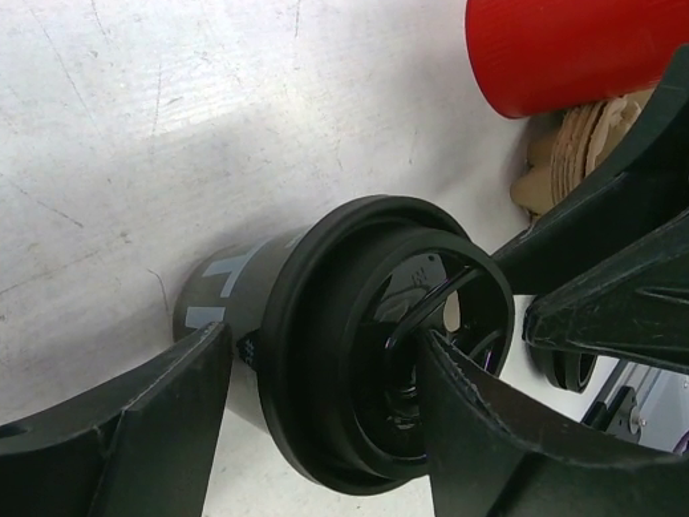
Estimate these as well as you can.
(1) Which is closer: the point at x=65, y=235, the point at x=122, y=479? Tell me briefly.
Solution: The point at x=122, y=479 is closer.
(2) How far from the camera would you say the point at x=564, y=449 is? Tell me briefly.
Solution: Approximately 6.6cm.
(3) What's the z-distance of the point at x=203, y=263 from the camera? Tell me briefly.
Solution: Depth: 20.7cm.
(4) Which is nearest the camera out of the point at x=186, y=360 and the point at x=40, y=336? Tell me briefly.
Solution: That would be the point at x=186, y=360.
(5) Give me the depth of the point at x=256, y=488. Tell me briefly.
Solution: Somewhere near 23.2cm.
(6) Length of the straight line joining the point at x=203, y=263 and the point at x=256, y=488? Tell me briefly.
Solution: They're about 10.6cm apart.
